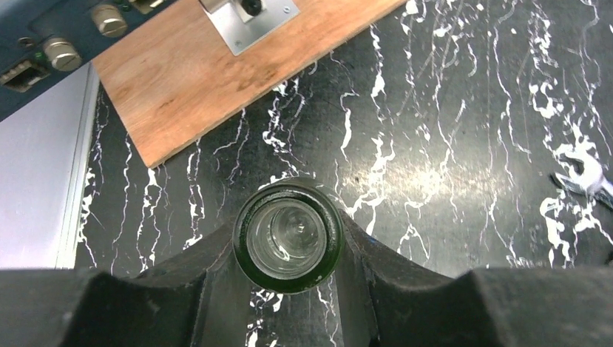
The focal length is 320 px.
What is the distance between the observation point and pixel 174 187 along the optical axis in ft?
1.333

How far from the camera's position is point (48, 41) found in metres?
0.121

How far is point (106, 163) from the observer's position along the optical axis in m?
0.423

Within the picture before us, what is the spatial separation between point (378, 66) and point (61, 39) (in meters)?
0.339

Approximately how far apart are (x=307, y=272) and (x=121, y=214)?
0.391m

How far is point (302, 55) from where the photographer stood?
0.397 meters

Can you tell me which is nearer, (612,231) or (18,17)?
(18,17)

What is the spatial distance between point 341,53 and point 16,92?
0.340 meters

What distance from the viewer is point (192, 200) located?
1.316 ft

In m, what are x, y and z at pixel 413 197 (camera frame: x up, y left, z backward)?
(-0.027, -0.123, -0.370)

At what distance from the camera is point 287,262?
0.349ft

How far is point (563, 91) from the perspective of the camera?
0.366 m

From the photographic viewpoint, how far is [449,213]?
0.363 meters

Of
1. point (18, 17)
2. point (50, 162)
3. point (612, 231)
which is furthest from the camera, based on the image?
point (50, 162)

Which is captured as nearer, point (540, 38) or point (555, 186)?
point (555, 186)

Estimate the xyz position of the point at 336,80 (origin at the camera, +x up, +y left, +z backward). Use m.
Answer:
(0.116, -0.037, -0.400)

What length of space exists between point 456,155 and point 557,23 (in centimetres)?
19.6

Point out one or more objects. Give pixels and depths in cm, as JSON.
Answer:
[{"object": "wooden board", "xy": [235, 78], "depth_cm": 40.3}]
